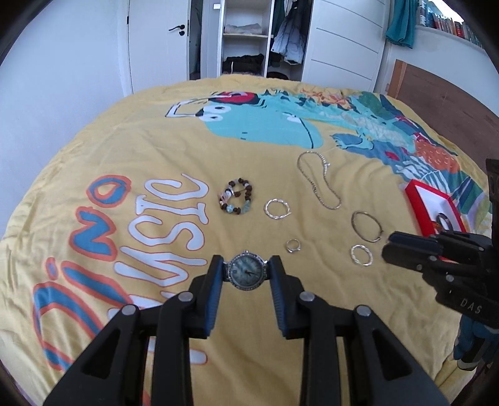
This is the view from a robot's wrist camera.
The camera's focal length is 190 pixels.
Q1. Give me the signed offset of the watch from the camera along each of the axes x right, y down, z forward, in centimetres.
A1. (0.0, 3.6, 11.2)

